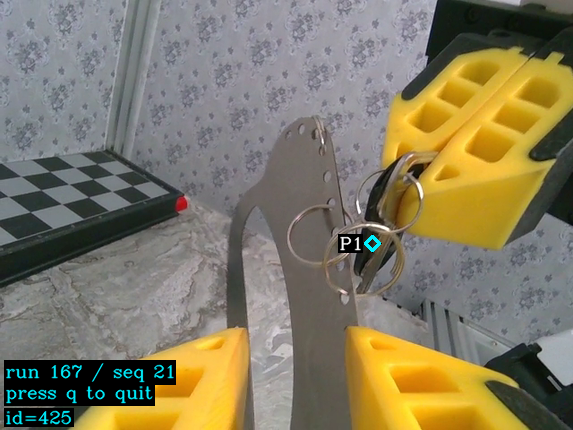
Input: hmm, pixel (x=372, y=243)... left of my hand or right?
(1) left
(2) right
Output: (2) right
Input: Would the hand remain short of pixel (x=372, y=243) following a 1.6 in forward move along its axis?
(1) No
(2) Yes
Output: (1) No
